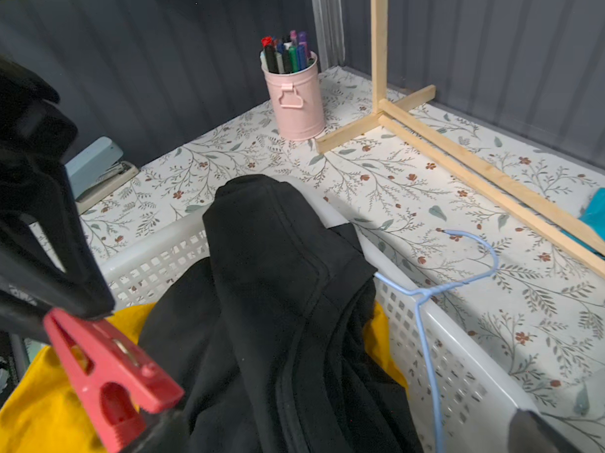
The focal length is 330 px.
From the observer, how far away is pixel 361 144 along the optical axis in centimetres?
58.2

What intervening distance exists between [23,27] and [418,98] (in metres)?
0.606

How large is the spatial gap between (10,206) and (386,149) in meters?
0.497

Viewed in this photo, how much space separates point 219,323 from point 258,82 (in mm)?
613

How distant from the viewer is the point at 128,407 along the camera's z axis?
0.393 feet

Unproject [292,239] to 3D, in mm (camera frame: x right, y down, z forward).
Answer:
(-6, 11, 288)

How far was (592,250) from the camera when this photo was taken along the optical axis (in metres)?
0.342

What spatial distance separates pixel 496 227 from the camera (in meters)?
0.410

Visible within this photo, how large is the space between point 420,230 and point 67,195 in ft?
1.235

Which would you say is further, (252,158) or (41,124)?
(252,158)

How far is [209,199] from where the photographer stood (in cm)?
55.7

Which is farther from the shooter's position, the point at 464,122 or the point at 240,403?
the point at 464,122

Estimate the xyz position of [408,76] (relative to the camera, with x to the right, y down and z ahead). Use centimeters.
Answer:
(23.0, -29.9, 69.4)

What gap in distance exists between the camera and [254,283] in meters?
0.263

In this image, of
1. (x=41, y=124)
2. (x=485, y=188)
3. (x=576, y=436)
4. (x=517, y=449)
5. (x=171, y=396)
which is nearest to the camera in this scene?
(x=517, y=449)

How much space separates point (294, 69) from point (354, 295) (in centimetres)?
40.7

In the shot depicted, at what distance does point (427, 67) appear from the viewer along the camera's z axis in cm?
64.4

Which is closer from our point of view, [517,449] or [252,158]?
[517,449]

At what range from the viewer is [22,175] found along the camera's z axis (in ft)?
0.511

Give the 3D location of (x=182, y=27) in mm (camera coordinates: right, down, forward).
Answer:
(-203, -325, 636)

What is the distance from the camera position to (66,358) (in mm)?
122

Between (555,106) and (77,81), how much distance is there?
0.758 metres

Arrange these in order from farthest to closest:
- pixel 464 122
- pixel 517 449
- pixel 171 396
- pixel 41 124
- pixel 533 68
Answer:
pixel 464 122 > pixel 533 68 > pixel 41 124 > pixel 171 396 > pixel 517 449
